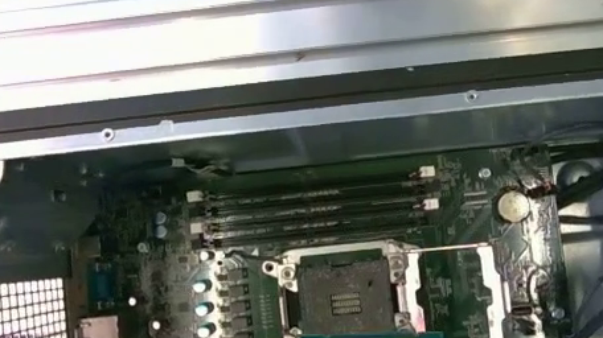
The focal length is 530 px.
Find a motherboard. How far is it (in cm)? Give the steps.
Location: (210, 268)
Opposite edges: (83, 309), (564, 301)
Size in the image = √((564 - 83)² + (309 - 301)²) = 481 px
Real size ≈ 30.5 cm
Distance = focal length · real size / size in the image = 530 · 30.5 / 481 = 33.6 cm
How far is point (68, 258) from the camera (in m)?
0.31
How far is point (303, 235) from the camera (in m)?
0.34
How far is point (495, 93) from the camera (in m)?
0.20
